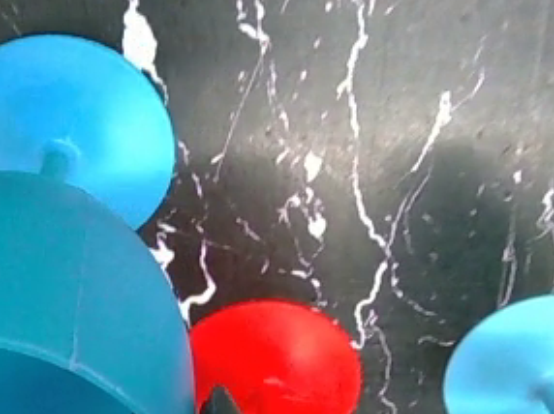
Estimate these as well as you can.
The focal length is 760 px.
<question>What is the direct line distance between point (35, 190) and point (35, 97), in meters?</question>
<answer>~0.115 metres</answer>
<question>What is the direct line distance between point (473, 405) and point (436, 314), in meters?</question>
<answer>~0.044 metres</answer>
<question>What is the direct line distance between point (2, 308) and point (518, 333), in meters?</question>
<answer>~0.233 metres</answer>
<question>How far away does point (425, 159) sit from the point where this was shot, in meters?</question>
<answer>~0.262 metres</answer>
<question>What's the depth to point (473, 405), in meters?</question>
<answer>~0.299 metres</answer>
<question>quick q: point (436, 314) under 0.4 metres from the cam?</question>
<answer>yes</answer>
